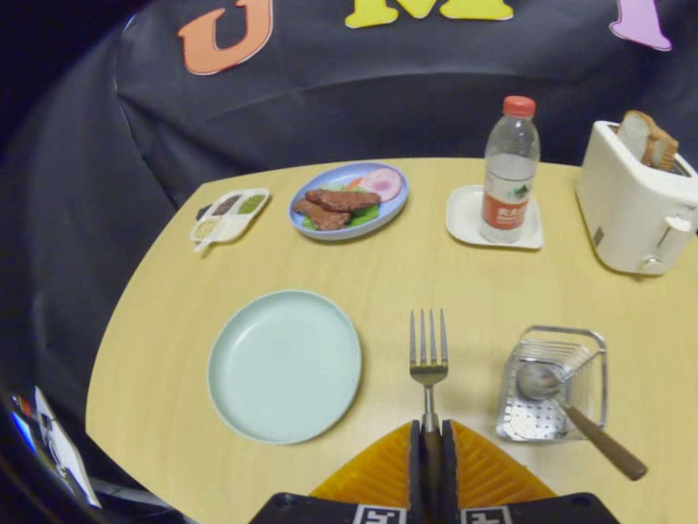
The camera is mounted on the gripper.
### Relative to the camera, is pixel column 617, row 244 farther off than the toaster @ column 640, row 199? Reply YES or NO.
YES

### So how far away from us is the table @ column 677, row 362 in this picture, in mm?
185 millimeters

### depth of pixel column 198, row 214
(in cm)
69.4 centimeters

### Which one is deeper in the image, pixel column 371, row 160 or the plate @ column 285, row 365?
Pixel column 371, row 160

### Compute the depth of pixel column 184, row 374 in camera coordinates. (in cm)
38.9 centimeters

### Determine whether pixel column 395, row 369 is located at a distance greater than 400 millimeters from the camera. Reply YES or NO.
NO

